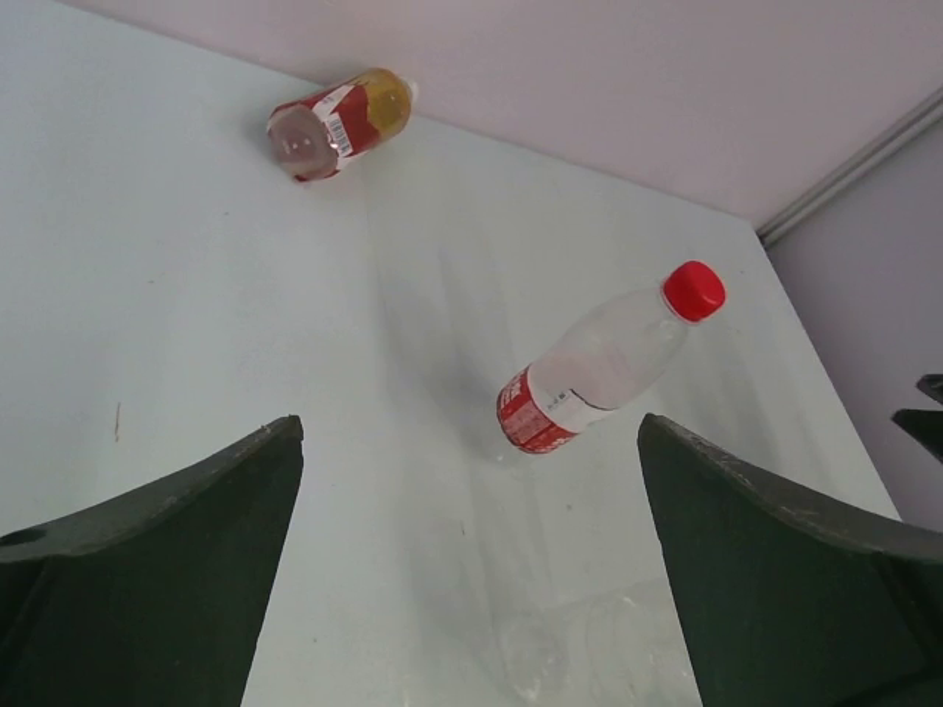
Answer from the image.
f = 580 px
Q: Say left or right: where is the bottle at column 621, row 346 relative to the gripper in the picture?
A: right
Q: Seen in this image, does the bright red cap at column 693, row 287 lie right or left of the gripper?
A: right
